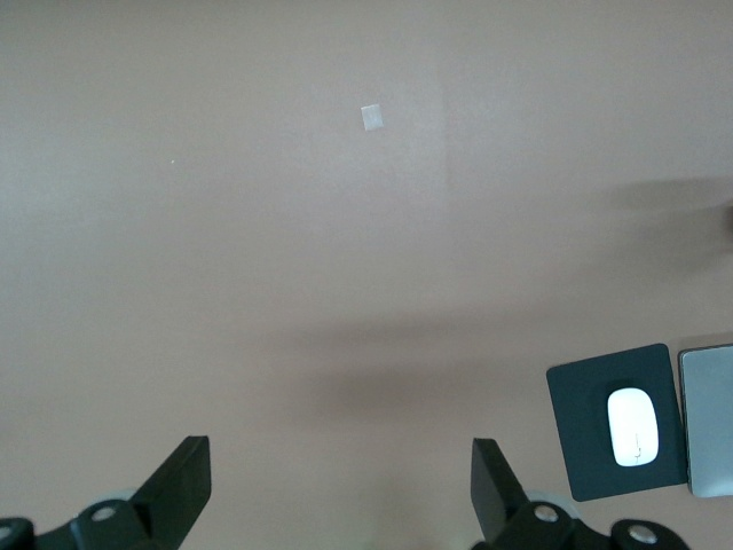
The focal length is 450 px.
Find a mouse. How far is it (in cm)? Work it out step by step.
Location: (632, 417)
Opposite edges: (610, 429), (656, 423)
Size in the image = sqrt((656 - 610)^2 + (429 - 423)^2) = 46 px
Actual size ≈ 5.9 cm
Distance = focal length * actual size / size in the image = 450 * 5.9 / 46 = 57.7 cm
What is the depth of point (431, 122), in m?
0.570
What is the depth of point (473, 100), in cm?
56.1
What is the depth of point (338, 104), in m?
0.576
